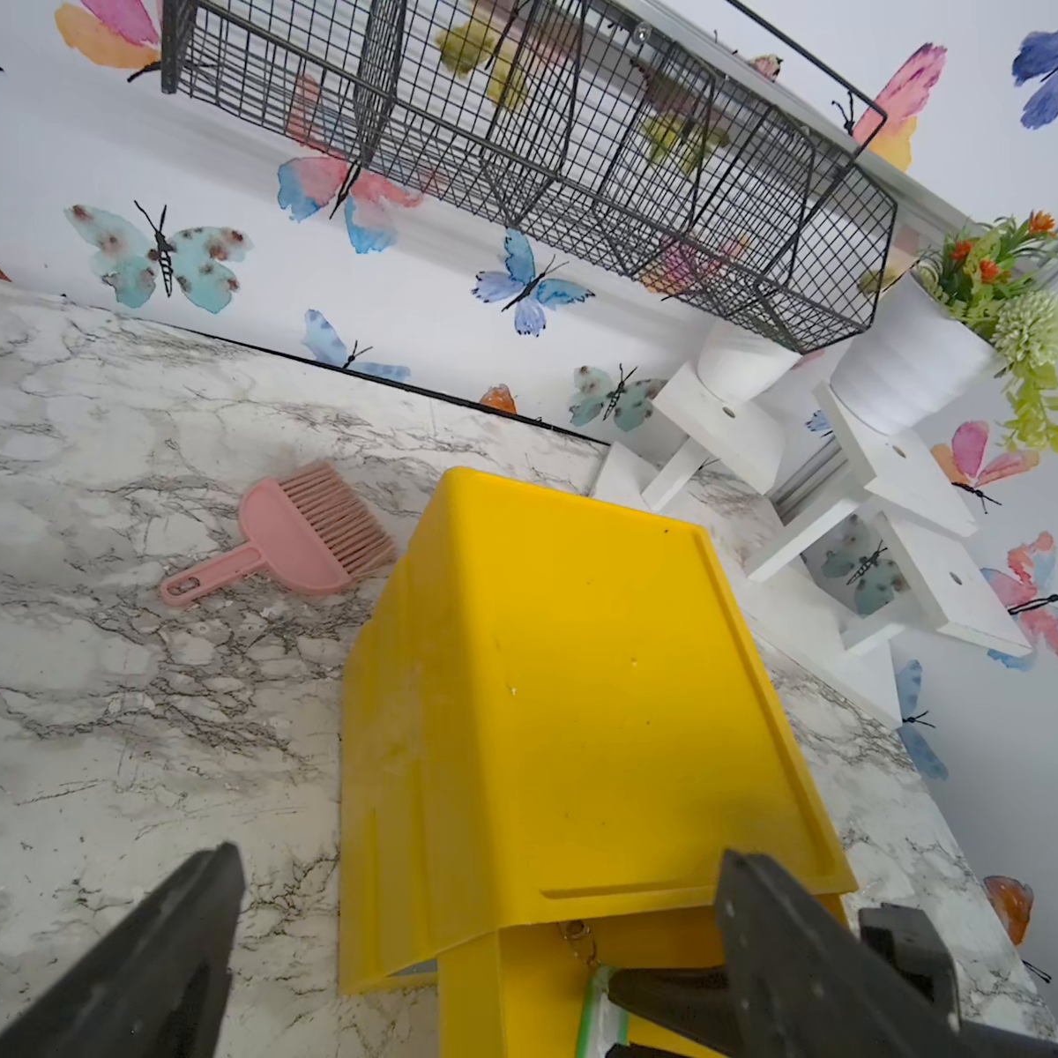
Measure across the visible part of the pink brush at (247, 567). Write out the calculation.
True size: about 17.3 cm
Edges: (185, 605), (361, 500)
Apparent size = sqrt((361 - 185)^2 + (605 - 500)^2) = 205 px
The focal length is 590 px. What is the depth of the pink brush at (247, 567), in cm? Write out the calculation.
Depth = focal length * true size / apparent size = 590 * 17.3 / 205 = 49.8 cm
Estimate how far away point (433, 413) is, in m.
0.694
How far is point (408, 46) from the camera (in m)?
0.462
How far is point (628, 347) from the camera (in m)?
0.748
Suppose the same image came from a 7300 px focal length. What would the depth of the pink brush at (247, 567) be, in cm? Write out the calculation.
Depth = focal length * true size / apparent size = 7300 * 17.3 / 205 = 616.0 cm
